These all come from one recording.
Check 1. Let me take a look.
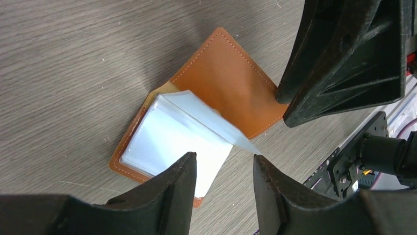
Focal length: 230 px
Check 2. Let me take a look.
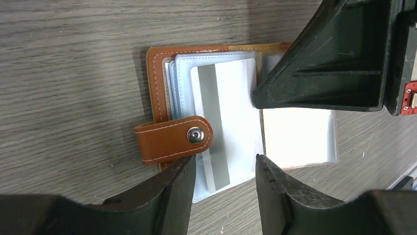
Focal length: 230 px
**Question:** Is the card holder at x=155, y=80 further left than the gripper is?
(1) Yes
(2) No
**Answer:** (1) Yes

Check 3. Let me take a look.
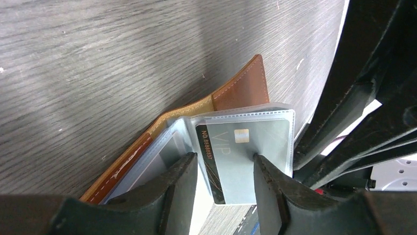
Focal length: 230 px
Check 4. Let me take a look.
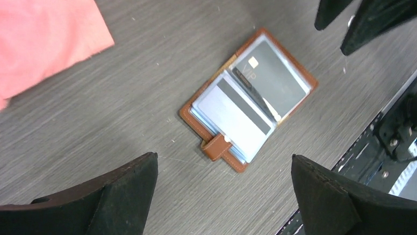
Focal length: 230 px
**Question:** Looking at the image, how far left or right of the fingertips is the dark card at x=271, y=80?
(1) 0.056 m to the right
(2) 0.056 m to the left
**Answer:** (1) 0.056 m to the right

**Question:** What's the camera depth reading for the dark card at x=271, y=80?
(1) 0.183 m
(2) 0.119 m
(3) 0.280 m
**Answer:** (3) 0.280 m

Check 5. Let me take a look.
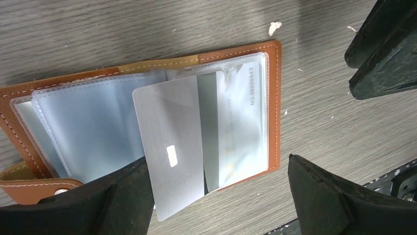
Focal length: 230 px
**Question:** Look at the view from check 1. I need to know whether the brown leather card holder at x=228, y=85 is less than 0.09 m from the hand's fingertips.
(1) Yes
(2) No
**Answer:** (1) Yes

